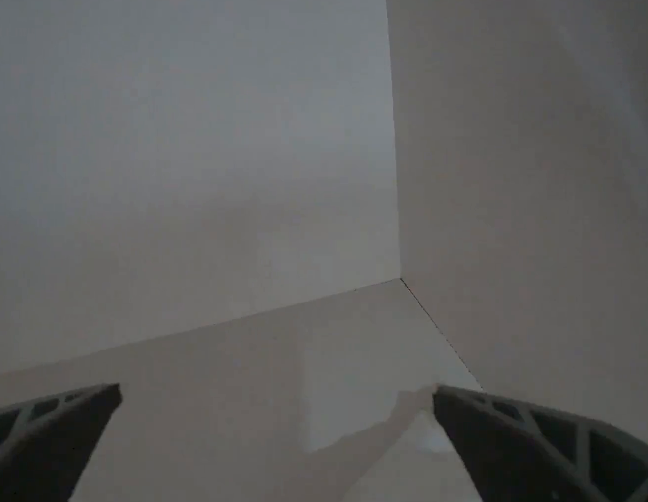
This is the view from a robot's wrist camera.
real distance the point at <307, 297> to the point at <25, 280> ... 302 mm
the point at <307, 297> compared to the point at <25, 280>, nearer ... the point at <25, 280>
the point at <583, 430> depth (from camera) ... 78 mm
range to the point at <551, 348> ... 316 mm
